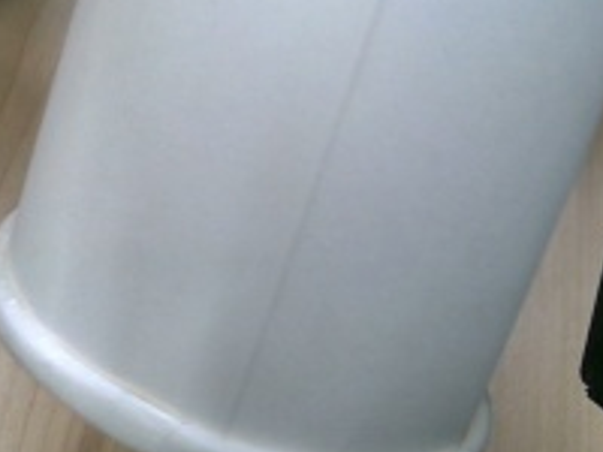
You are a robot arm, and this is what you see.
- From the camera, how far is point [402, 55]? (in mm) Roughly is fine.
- 65 millimetres
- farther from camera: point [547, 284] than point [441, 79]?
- yes
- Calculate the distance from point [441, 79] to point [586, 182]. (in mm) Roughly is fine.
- 187 millimetres
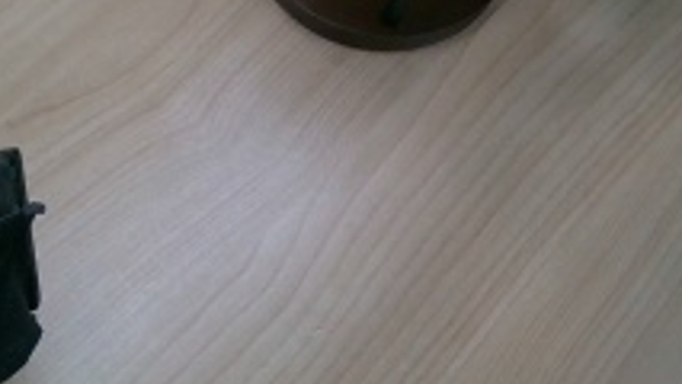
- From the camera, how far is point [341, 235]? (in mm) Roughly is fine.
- 246 millimetres
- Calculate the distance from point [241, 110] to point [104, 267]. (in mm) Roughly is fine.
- 75 millimetres
